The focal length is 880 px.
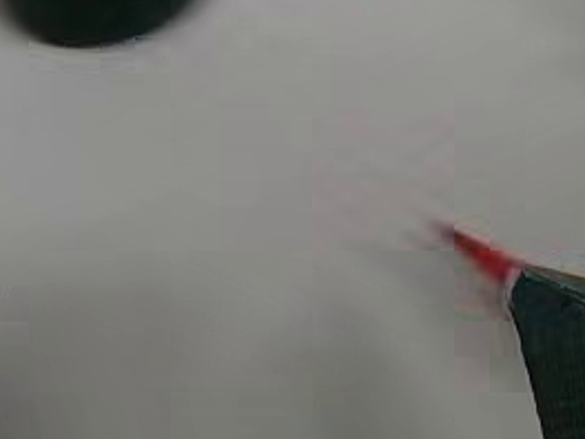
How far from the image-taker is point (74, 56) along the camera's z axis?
0.216 meters

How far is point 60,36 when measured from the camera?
0.222 m

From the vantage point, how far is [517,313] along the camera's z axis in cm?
10.5

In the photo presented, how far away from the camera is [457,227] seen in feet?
0.582

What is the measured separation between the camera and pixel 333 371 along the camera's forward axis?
14.8cm
